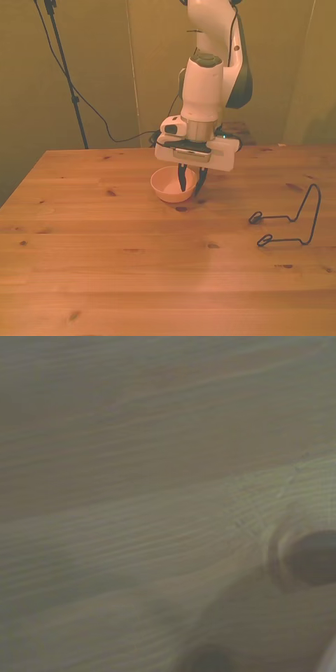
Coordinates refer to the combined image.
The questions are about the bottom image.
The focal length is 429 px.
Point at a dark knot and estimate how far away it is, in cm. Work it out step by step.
Pixel: (325, 558)
Opposite edges: (321, 531), (334, 582)
Size in pixels = √((334 − 321)² + (582 − 531)²) = 53 px
Physical size ≈ 2.0 cm
Distance from the camera = focal length × physical size ÷ size in pixels = 429 × 2.0 ÷ 53 = 16.2 cm
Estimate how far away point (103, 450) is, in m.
0.16
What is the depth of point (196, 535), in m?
0.16
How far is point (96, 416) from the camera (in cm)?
16.3
